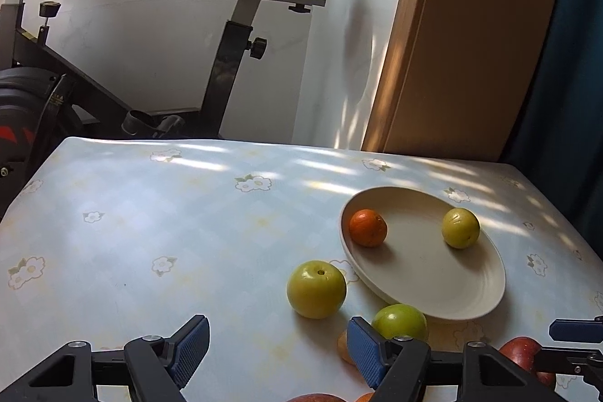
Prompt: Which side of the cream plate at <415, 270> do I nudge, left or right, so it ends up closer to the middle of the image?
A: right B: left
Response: A: right

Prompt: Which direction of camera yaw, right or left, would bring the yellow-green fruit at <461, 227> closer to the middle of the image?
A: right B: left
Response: A: right

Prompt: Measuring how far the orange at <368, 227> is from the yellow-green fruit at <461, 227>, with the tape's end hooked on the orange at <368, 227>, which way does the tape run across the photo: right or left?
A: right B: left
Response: A: right

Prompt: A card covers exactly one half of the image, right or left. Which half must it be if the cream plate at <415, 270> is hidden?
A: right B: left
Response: A: right

